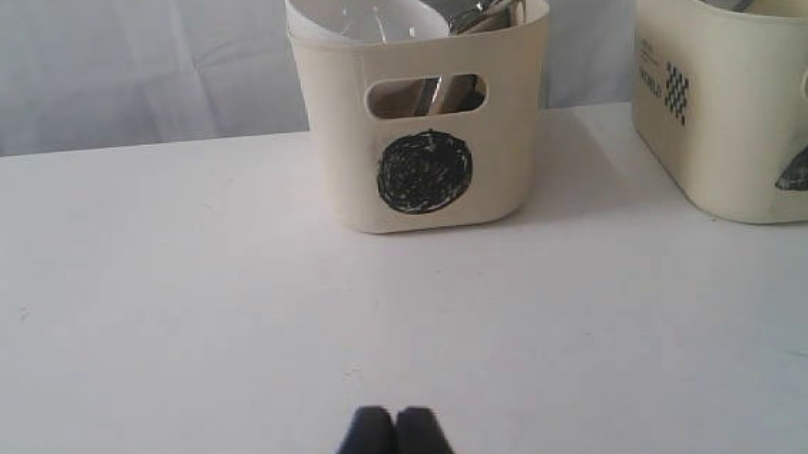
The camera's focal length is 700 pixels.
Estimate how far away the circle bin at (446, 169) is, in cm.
47.2
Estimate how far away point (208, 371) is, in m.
0.41
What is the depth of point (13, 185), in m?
0.66
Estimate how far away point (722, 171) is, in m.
0.48
